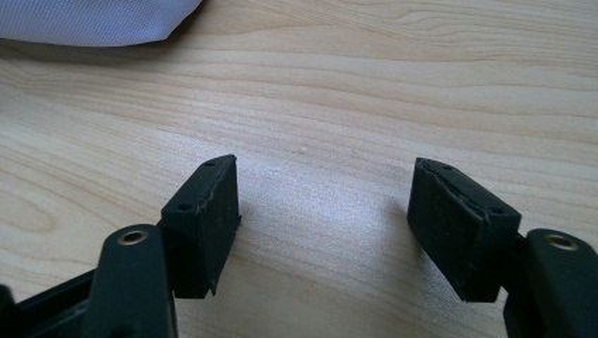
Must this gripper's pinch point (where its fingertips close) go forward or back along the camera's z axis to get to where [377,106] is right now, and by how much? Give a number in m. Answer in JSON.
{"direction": "forward", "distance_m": 0.020}

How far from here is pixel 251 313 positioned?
0.304 ft

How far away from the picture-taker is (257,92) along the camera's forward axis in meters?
0.135

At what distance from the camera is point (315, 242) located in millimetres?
103

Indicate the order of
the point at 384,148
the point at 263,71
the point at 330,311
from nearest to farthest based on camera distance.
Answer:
the point at 330,311, the point at 384,148, the point at 263,71

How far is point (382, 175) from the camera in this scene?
0.116 meters

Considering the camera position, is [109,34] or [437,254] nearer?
[437,254]

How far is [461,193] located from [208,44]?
0.133 m

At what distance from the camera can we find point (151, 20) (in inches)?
5.33

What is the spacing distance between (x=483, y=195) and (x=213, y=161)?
6.9cm

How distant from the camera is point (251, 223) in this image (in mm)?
106

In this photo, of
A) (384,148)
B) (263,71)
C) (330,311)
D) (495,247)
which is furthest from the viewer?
(263,71)

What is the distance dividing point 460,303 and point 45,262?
13.3 cm

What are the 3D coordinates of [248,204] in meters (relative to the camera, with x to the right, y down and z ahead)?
(-0.018, 0.013, 0.110)

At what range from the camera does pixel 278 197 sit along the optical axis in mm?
111

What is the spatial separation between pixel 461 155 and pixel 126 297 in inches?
4.71

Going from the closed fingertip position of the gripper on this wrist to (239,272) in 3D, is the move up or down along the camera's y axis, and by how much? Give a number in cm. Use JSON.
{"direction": "down", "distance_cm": 2.7}

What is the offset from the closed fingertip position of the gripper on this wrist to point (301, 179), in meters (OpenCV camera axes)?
(-0.008, -0.003, 0.002)

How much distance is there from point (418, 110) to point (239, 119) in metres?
0.076

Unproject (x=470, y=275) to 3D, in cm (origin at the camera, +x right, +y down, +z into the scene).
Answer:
(3.8, 2.3, 6.7)

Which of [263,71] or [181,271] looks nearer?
[181,271]

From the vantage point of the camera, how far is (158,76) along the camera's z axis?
0.458 feet

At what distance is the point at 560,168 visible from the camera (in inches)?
4.65

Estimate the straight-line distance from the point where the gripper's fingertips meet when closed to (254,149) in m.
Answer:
0.031

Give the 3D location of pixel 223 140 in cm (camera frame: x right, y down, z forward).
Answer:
(-3.0, -1.1, 12.3)

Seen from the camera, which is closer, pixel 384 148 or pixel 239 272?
pixel 239 272

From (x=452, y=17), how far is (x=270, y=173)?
0.436 ft
